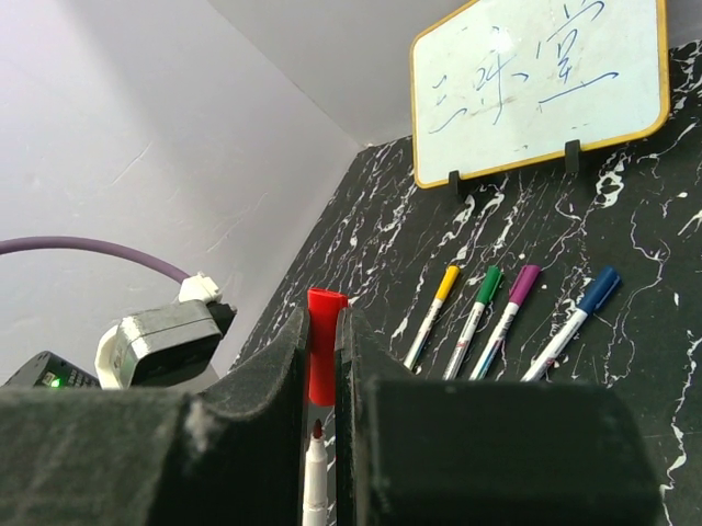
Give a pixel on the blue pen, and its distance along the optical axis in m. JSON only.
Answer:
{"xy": [573, 323], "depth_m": 0.334}

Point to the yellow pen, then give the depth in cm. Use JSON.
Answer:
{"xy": [432, 316], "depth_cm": 45.7}

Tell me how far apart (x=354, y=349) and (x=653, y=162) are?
394 mm

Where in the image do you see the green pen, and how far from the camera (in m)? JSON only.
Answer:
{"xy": [474, 316], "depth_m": 0.413}

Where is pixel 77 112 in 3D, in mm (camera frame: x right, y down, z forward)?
(-430, -243, 668)

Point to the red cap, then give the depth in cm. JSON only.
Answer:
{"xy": [325, 345], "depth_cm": 13.7}

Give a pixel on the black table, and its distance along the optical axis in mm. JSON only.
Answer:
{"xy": [625, 219], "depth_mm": 362}

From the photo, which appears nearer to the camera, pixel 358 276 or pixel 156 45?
pixel 358 276

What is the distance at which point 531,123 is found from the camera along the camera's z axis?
1.475ft

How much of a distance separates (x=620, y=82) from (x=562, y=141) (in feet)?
0.219

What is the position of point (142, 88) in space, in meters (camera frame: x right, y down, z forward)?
(-0.351, -0.299, 0.715)

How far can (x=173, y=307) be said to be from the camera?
0.204m

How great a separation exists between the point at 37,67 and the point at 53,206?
20.7 centimetres

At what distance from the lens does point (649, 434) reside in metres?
0.266

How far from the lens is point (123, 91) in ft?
2.298

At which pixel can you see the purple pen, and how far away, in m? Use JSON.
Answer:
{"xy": [509, 312], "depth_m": 0.384}

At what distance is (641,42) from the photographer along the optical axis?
36.8 centimetres

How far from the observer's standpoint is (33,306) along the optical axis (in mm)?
650

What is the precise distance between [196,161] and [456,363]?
59.3cm

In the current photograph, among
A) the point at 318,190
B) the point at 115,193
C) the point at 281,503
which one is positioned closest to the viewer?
the point at 281,503

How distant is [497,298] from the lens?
1.370ft

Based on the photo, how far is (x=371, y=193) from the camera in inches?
29.69

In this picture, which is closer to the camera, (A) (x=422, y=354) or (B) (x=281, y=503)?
(B) (x=281, y=503)
